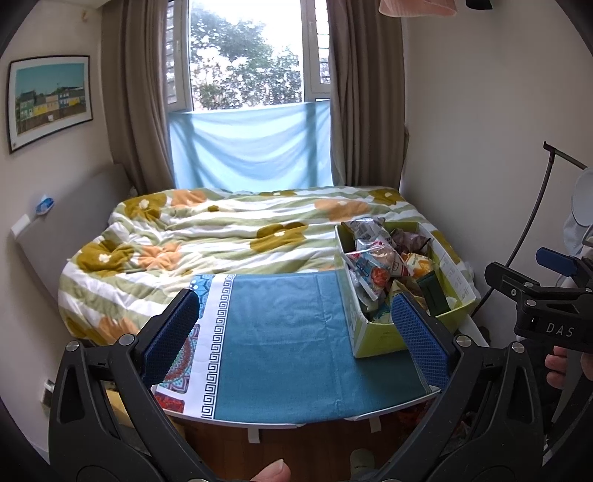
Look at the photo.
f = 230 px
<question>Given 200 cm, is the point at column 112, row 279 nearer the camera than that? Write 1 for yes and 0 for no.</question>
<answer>1</answer>
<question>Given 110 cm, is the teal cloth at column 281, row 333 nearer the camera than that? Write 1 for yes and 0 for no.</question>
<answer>1</answer>
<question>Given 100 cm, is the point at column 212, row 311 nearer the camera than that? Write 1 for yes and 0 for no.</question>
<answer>1</answer>
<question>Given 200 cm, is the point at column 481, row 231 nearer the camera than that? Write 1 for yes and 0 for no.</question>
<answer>1</answer>
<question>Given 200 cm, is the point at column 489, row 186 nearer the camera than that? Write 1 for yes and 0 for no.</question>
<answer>1</answer>
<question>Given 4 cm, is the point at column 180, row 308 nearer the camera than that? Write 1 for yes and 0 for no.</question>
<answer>0</answer>
